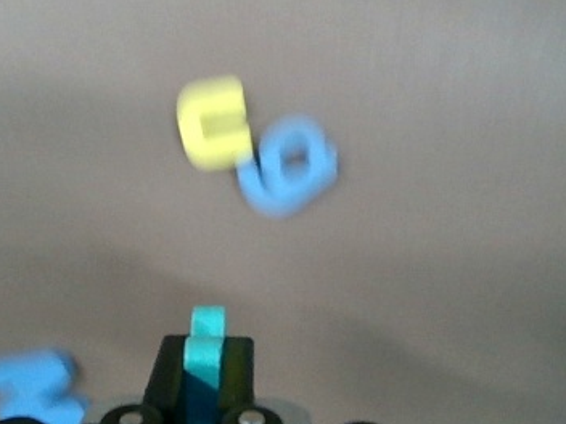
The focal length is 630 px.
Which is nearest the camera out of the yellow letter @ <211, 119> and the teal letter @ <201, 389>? teal letter
